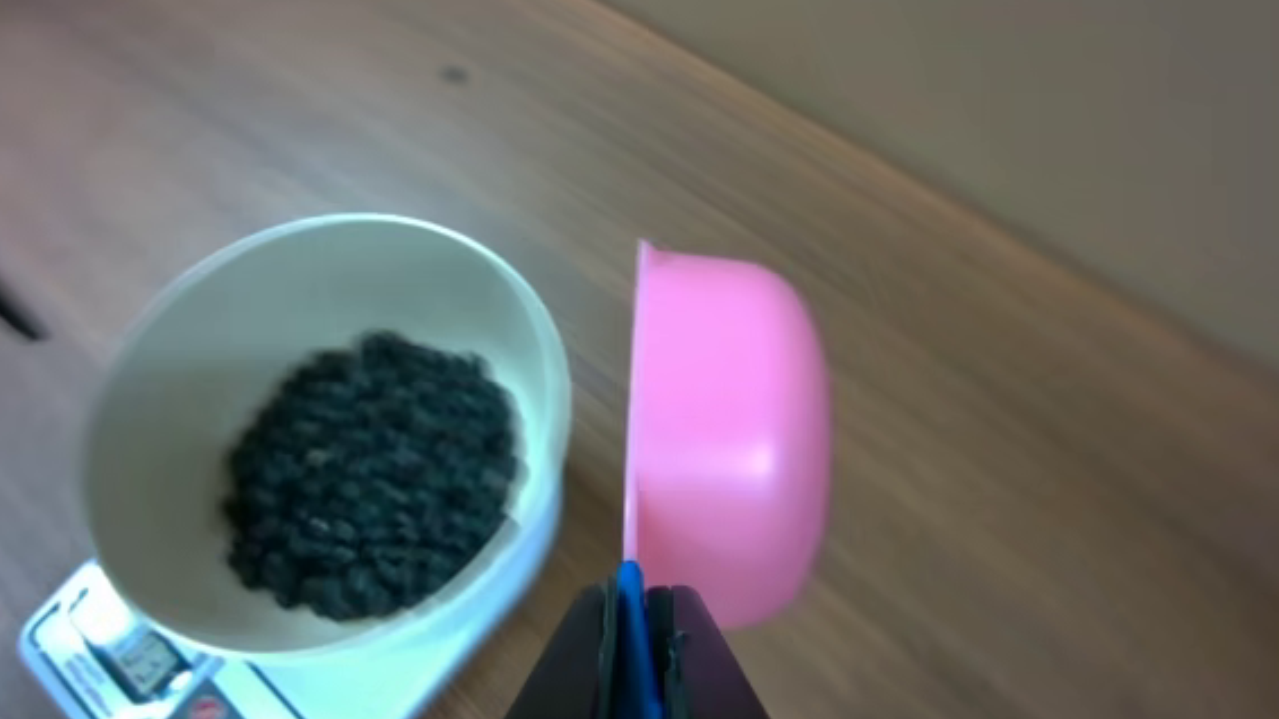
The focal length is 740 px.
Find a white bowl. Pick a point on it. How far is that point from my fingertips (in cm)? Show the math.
Where the fingertips would meet: pixel (639, 622), depth ≈ 9.5 cm
White bowl: pixel (335, 276), depth ≈ 30.8 cm
Ahead = object depth − fingertip depth = 30.8 − 9.5 = 21.3 cm
Right of the fingertips ≈ -12.8 cm
Down from the fingertips ≈ -6.7 cm
Distance = √(ahead² + right² + down²) = √(21.3² + (-12.8)² + (-6.7)²) = 25.7 cm
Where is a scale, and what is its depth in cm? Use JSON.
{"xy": [163, 704], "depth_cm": 28.6}
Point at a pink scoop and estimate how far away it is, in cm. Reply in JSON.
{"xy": [726, 482], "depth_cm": 12.0}
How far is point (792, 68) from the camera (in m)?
0.449
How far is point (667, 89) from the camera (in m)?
0.466
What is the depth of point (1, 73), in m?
0.471
